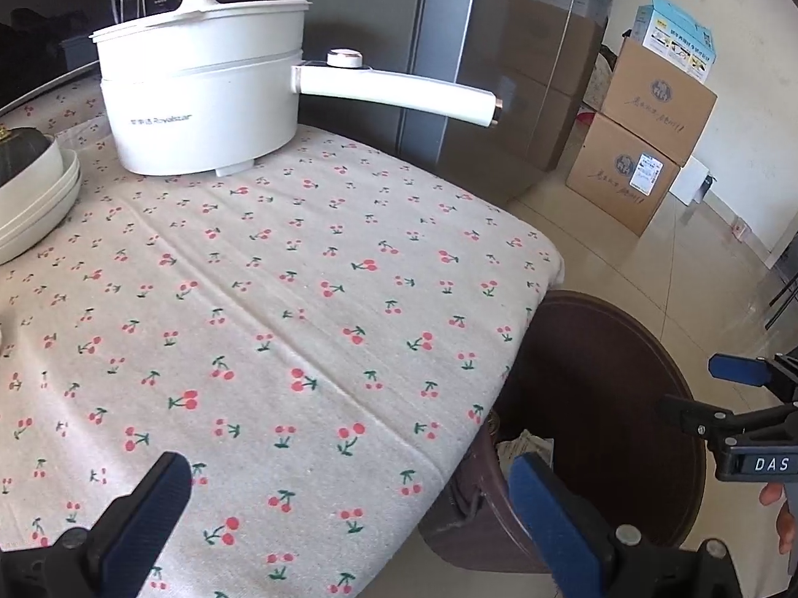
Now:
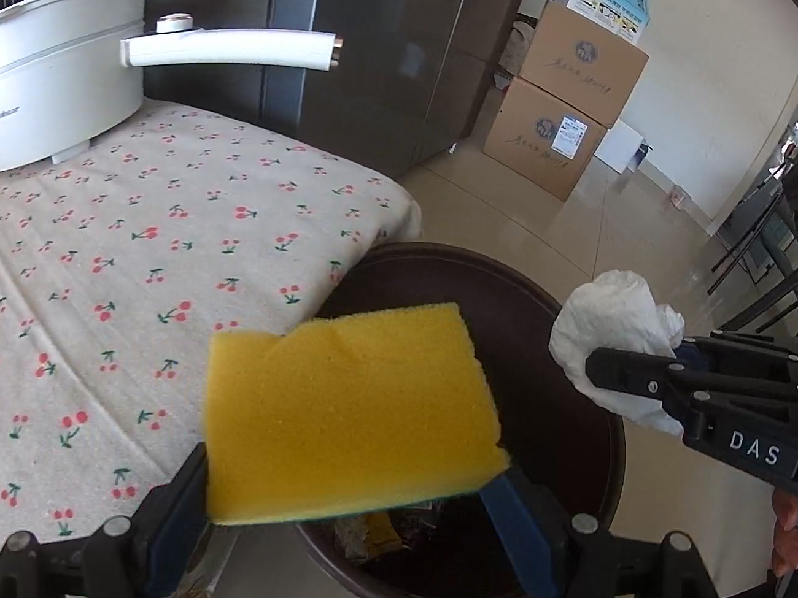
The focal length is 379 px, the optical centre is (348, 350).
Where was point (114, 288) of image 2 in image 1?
[355, 314]
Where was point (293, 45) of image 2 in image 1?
[457, 99]
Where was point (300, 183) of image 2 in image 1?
[480, 233]
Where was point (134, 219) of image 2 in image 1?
[346, 249]
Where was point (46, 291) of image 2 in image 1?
[275, 308]
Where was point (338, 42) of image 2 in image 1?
[499, 103]
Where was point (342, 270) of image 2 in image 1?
[531, 315]
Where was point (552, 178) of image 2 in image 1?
[630, 213]
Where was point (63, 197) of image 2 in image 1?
[250, 214]
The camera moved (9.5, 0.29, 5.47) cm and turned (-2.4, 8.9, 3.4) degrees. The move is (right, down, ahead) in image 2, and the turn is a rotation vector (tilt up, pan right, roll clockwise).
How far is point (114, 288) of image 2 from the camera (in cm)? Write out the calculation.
Match in image 1: (355, 314)
Lens distortion: too large to triangulate
Depth by eye ≈ 17.7 cm
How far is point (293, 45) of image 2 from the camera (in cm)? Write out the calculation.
Match in image 1: (457, 99)
Lens distortion: too large to triangulate
Depth by eye ≈ 24.5 cm
